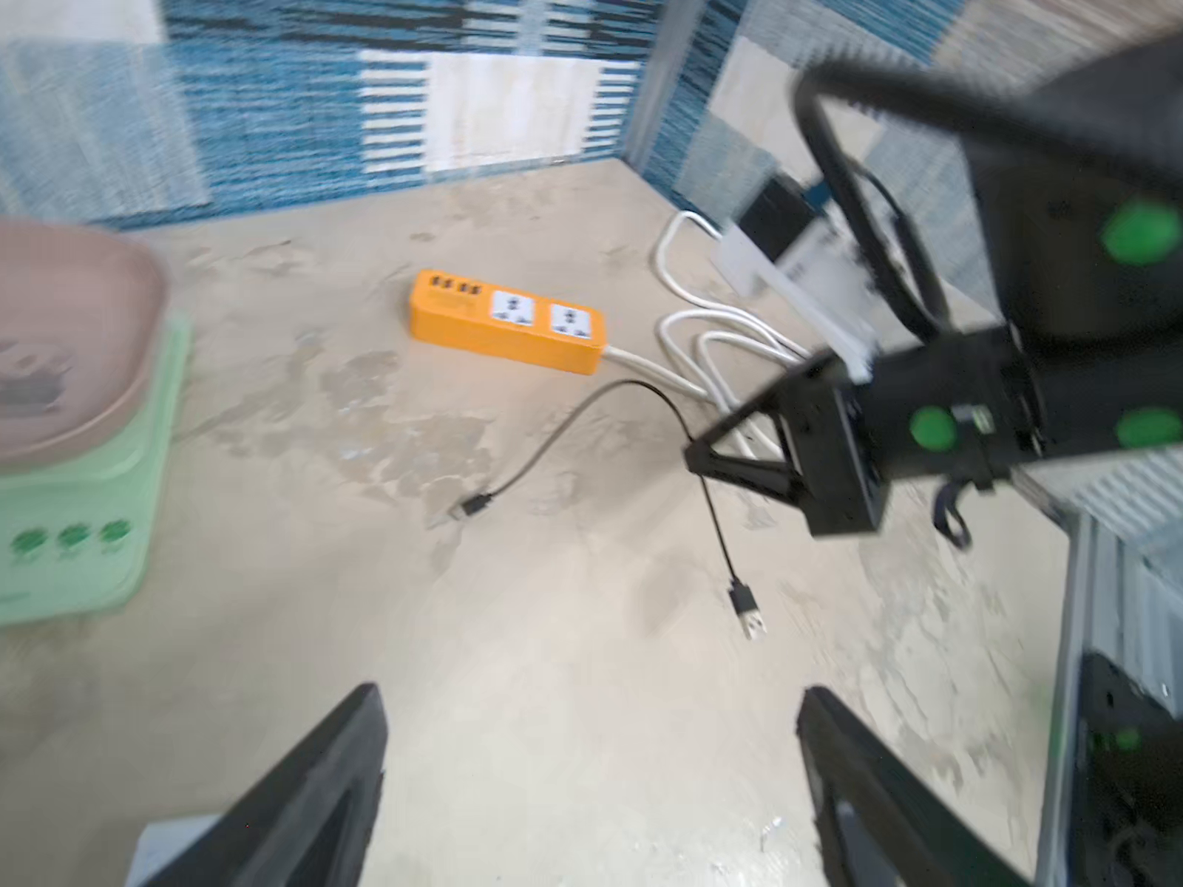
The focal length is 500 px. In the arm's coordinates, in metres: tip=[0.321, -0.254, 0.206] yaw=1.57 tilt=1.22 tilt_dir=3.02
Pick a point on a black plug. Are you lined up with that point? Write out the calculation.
Black plug: pixel (742, 599)
Spot straight below the gripper: (479, 825)
Offset right in the image ~ 0.161 m
Offset up in the image ~ 0.121 m
Image right, in the arm's axes = (cos(yaw), sin(yaw)) = (cos(1.57), sin(1.57)) = (0.001, 1.000)
Image up, in the arm's axes = (-sin(yaw), cos(yaw)) = (-1.000, 0.001)
Move = offset right * image right + offset up * image up = 0.161 * (0.001, 1.000) + 0.121 * (-1.000, 0.001) = (-0.121, 0.161) m
New position = tip + move = (0.321, -0.254) + (-0.121, 0.161) = (0.200, -0.093) m
Length of the move = sqrt((-0.121)**2 + 0.161**2) = 0.201 m
Lined up (within 0.02 m)? 0.201 >= 0.02, so no
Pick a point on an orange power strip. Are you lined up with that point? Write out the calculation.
Orange power strip: pixel (471, 315)
Spot straight below the gripper: (479, 825)
Offset right in the image ~ -0.056 m
Offset up in the image ~ 0.293 m
Image right, in the arm's axes = (cos(yaw), sin(yaw)) = (cos(1.57), sin(1.57)) = (0.001, 1.000)
Image up, in the arm's axes = (-sin(yaw), cos(yaw)) = (-1.000, 0.001)
Move = offset right * image right + offset up * image up = -0.056 * (0.001, 1.000) + 0.293 * (-1.000, 0.001) = (-0.293, -0.056) m
New position = tip + move = (0.321, -0.254) + (-0.293, -0.056) = (0.028, -0.310) m
Length of the move = sqrt((-0.293)**2 + (-0.056)**2) = 0.298 m
Lined up (within 0.02 m)? 0.298 >= 0.02, so no
